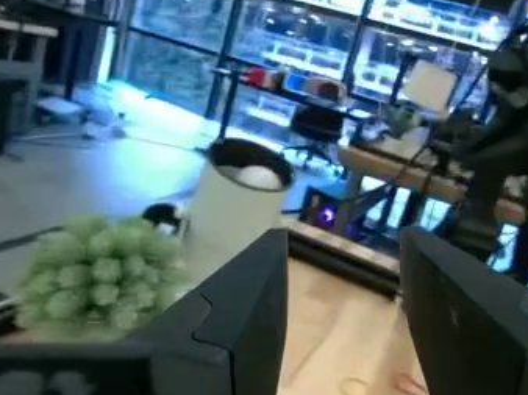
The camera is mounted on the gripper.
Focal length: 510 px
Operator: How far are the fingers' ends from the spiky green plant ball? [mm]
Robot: 337 mm
